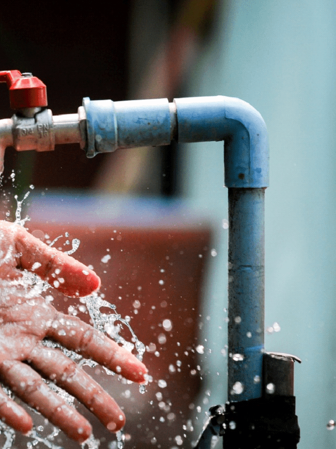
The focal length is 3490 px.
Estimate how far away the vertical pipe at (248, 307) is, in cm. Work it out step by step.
Endpoints: (246, 187), (245, 399)
True span ≈ 14.3 cm
Span in the image = √((246 − 245)² + (399 − 187)²) = 212 px
Depth = focal length × true span ÷ span in the image = 3490 × 14.3 ÷ 212 = 235.4 cm
